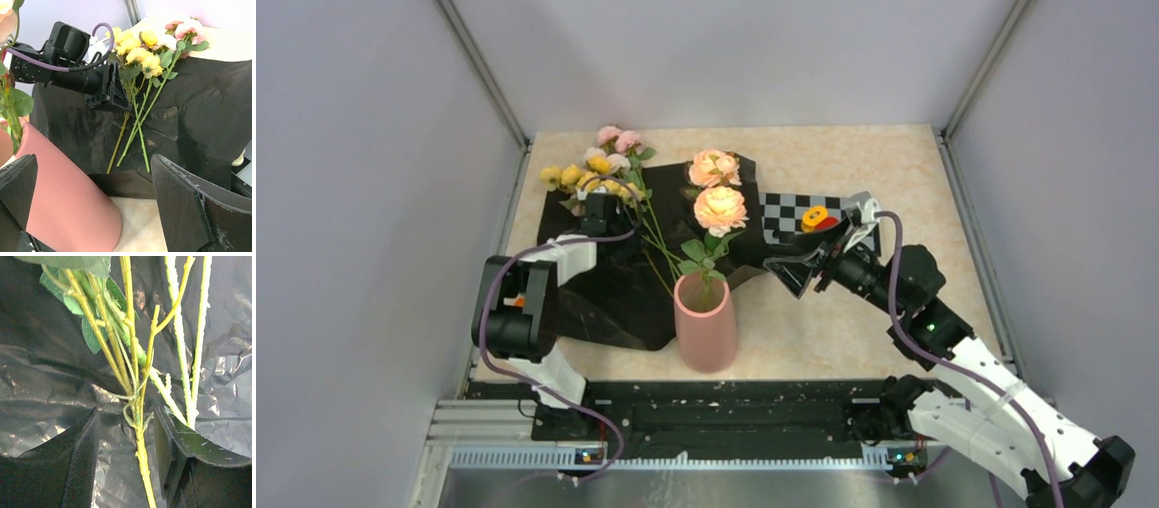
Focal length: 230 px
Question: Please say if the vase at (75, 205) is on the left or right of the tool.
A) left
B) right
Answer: A

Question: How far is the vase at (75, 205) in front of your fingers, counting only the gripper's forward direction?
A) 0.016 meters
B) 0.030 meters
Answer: B

